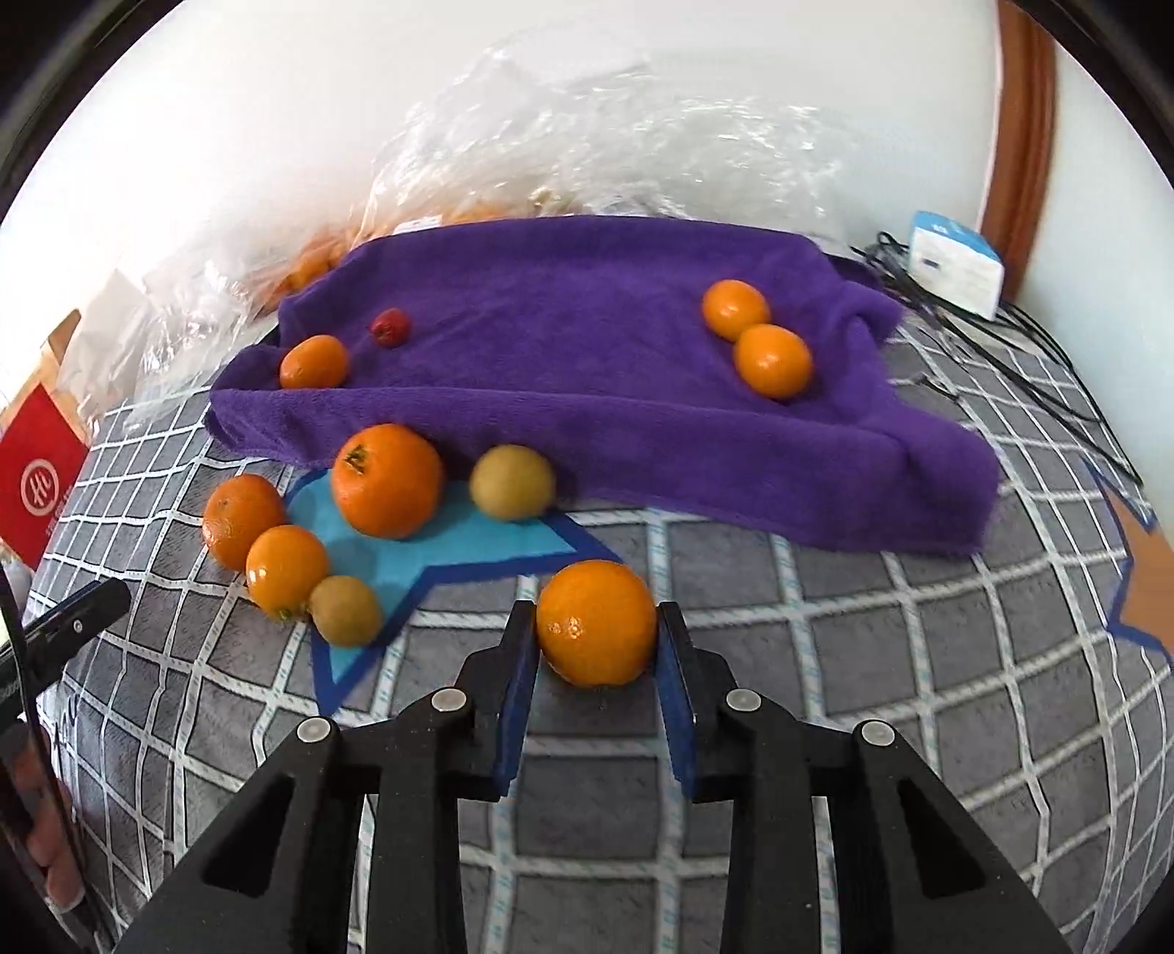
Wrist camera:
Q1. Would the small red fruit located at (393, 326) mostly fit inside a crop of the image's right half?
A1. no

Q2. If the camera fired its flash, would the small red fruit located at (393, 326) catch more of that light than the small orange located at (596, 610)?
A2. no

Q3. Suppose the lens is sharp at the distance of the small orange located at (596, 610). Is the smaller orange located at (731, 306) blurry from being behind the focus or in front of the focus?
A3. behind the focus

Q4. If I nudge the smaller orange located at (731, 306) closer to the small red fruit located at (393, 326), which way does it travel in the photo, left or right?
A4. left

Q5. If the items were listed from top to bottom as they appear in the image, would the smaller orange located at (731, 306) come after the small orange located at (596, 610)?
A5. no

